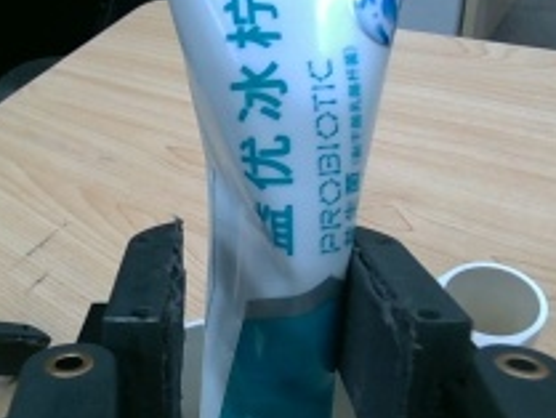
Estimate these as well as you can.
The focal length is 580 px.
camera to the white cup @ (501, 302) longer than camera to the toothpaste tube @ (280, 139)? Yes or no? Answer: yes
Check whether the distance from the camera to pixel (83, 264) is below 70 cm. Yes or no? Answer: yes
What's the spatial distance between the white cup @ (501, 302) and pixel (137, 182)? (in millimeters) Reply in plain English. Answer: Going straight from the white cup @ (501, 302) to pixel (137, 182) covers 238 mm.
